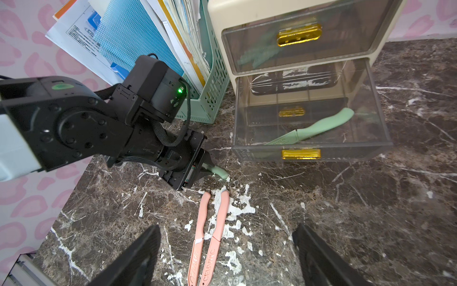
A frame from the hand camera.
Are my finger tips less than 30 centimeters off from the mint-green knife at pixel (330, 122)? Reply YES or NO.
YES.
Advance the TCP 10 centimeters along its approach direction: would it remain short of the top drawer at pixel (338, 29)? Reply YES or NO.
YES.
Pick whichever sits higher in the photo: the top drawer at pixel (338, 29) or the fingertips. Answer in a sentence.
The top drawer at pixel (338, 29) is higher in the photo.
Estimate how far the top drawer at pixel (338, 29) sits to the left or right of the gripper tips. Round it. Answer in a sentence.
Compared with the fingertips, the top drawer at pixel (338, 29) sits off to the side by 13 centimeters to the right.
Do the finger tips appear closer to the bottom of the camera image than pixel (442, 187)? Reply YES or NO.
YES.
